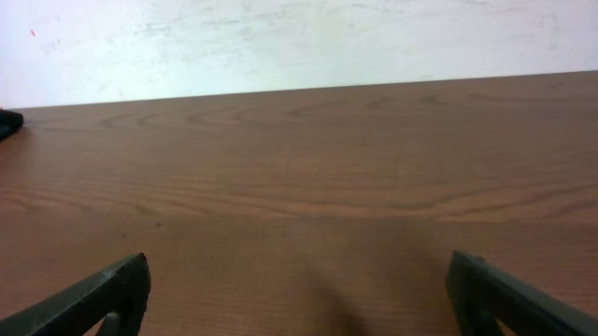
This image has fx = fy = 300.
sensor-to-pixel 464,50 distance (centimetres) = 52
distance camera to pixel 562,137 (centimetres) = 37
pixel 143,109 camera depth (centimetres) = 63
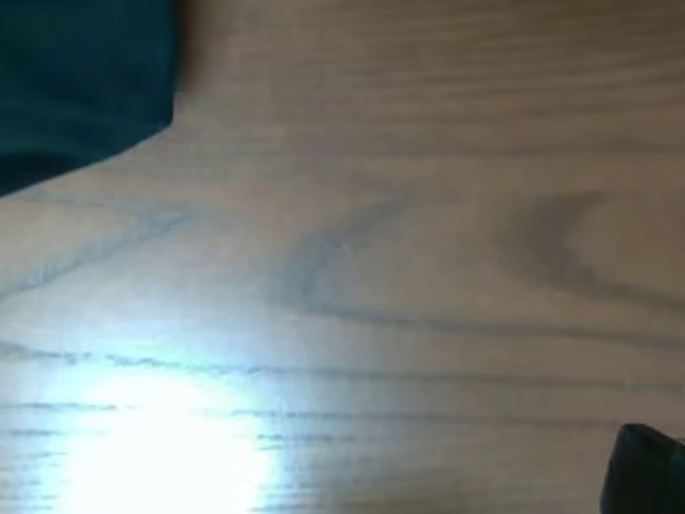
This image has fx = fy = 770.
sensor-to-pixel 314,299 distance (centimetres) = 31
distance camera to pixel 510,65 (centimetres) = 30
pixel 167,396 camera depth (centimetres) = 32
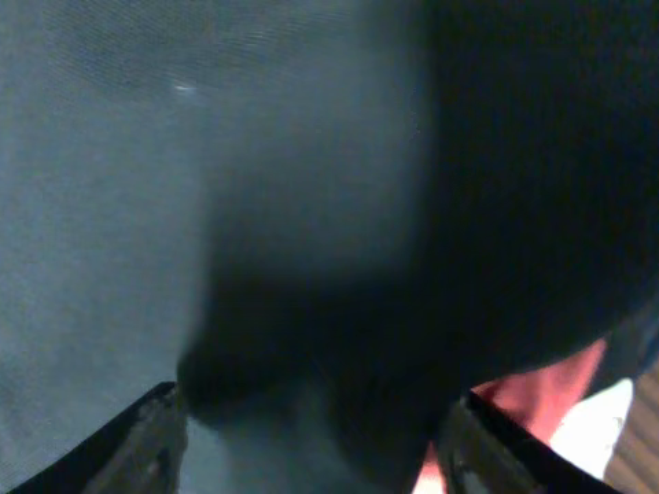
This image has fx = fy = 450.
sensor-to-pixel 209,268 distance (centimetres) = 10
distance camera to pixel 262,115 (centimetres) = 9
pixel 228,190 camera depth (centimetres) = 10
